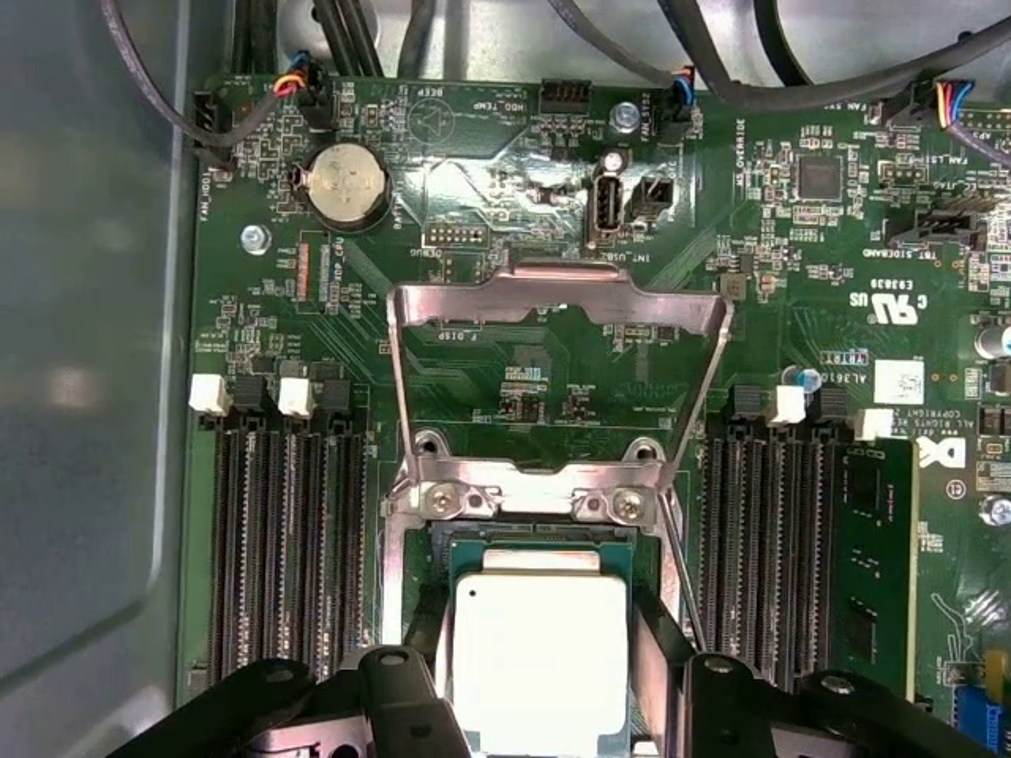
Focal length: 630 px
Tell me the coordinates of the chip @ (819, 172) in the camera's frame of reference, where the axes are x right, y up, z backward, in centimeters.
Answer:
(8.3, 5.7, -16.3)
